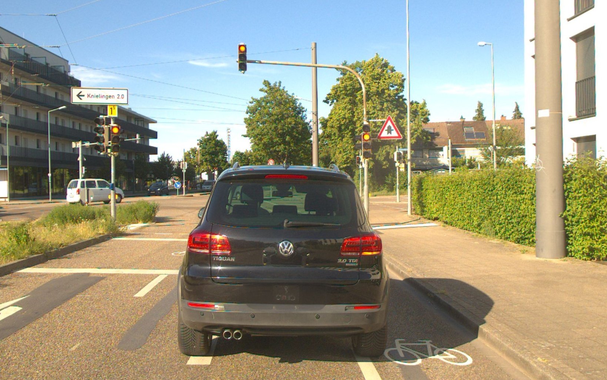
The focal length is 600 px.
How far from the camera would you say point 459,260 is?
35.4 feet

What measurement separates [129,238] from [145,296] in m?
8.12

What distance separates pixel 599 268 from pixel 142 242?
10.2 meters

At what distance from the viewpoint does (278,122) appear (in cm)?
6667

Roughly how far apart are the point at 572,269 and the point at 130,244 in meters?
9.64

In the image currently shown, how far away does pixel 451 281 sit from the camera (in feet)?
28.8

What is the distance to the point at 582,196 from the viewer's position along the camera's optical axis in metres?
10.8

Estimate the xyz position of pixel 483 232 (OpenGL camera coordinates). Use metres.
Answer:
(4.54, -1.01, -15.14)

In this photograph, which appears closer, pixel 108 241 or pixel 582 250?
pixel 582 250

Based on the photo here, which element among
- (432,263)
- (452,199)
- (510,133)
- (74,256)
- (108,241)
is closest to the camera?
(432,263)

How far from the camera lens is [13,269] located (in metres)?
9.88

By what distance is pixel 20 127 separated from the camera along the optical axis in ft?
193

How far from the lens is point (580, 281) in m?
8.27

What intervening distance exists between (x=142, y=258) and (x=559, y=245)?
7.86m

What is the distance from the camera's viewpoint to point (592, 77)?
666 inches

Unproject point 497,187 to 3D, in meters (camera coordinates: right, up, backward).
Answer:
(4.64, 0.07, -14.30)

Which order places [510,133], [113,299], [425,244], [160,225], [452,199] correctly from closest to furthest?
[113,299], [425,244], [452,199], [160,225], [510,133]

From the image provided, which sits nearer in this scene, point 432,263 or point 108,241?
point 432,263

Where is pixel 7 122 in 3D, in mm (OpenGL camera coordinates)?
(-29770, 6426, -59472)

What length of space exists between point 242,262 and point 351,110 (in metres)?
45.7

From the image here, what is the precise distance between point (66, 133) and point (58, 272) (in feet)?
229

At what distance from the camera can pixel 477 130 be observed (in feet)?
244

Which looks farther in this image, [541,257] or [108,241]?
[108,241]
